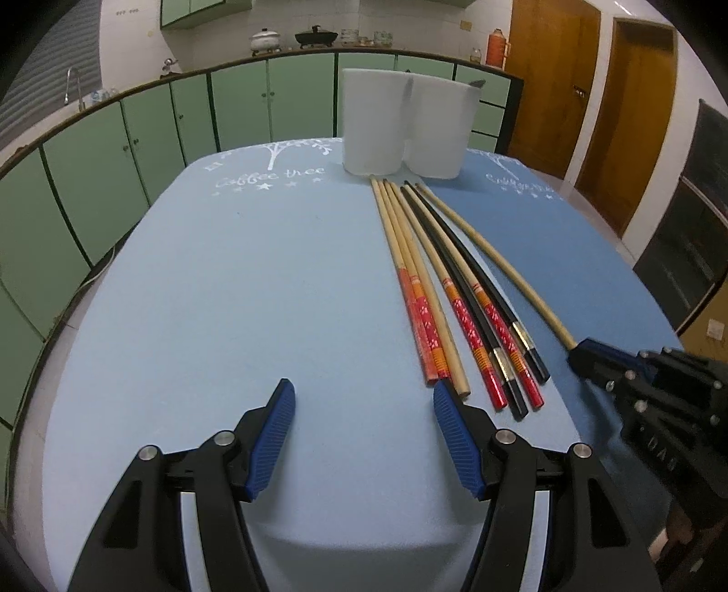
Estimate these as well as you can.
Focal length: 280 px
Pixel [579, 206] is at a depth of 65.2 in.
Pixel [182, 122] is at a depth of 47.2 in.
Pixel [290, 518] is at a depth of 3.5 in.
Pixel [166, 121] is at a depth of 41.3 in.
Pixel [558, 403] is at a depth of 4.9 in.
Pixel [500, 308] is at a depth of 6.5 in.
